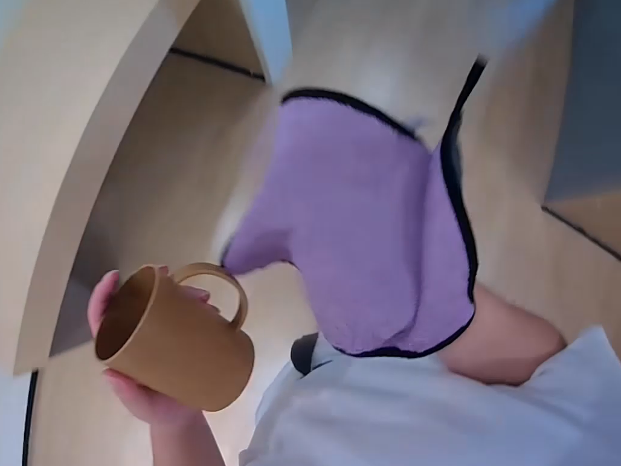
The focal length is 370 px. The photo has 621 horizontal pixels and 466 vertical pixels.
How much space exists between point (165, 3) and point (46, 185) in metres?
0.498

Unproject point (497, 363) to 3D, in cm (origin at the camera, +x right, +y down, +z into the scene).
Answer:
(17.8, 12.3, 30.6)

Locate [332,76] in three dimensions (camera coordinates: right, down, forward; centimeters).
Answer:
(10.4, -70.4, 157.7)

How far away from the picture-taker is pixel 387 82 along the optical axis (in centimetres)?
156.0

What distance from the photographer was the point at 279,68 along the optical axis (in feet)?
4.538

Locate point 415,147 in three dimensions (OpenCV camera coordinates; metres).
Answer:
(0.078, -0.063, 0.265)

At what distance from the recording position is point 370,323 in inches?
9.93

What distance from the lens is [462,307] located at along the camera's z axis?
0.864 feet

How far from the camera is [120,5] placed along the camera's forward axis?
23.93 inches

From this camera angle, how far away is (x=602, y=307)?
3.638 ft

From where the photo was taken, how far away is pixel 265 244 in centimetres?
26.0

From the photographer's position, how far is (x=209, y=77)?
1499 millimetres

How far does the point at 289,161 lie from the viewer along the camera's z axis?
0.214 metres
